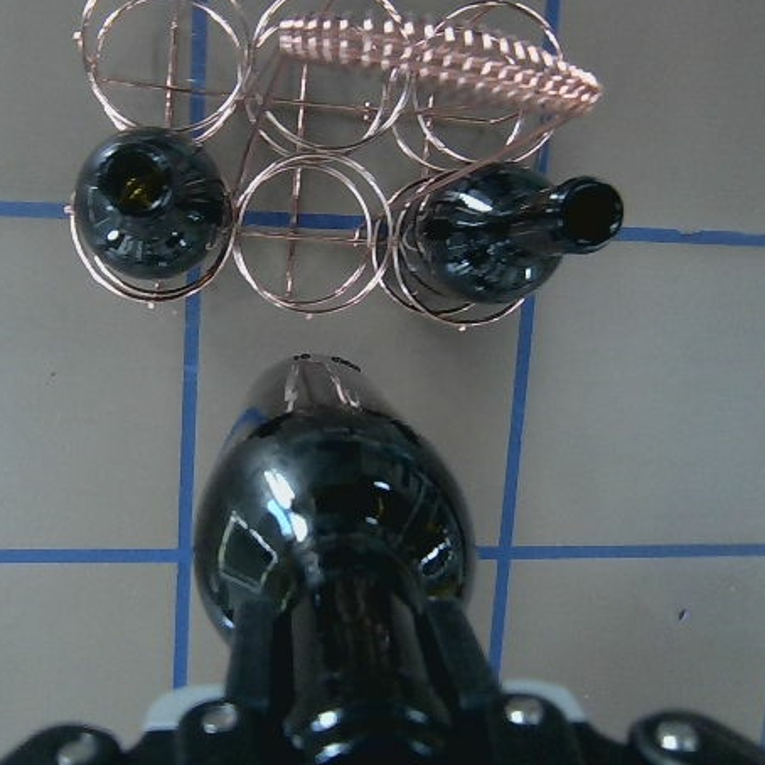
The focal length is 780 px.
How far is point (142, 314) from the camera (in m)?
0.529
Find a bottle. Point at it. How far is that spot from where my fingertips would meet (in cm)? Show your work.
Where the fingertips would meet: pixel (349, 648), depth ≈ 16.0 cm
Bottle: pixel (149, 196), depth ≈ 27.2 cm
Ahead = object depth − fingertip depth = 27.2 − 16.0 = 11.2 cm
Right of the fingertips ≈ -6.2 cm
Down from the fingertips ≈ -11.6 cm
Total distance = √(ahead² + right² + down²) = √(11.2² + (-6.2)² + (-11.6)²) = 17.3 cm
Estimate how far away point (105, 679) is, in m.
0.565
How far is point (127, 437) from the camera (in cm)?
54.1
